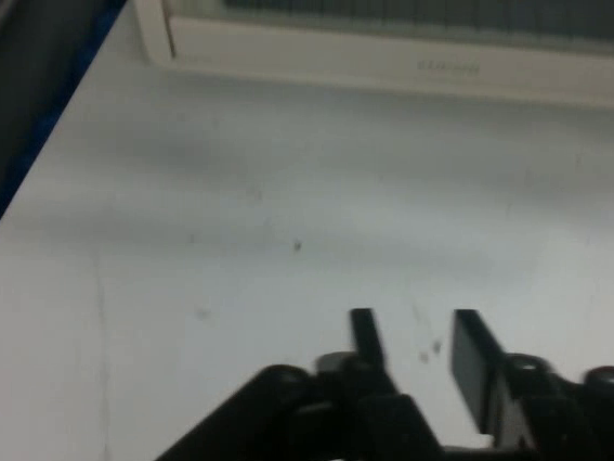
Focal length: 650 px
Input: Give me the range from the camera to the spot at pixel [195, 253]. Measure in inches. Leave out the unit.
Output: 18.1
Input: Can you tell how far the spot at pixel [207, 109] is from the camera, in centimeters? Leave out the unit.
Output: 51.6
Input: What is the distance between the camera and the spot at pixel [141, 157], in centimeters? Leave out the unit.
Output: 49.6
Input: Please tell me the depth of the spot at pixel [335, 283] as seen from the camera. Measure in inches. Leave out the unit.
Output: 17.9
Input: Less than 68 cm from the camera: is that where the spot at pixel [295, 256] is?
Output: yes
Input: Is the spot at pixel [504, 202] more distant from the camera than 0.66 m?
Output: no
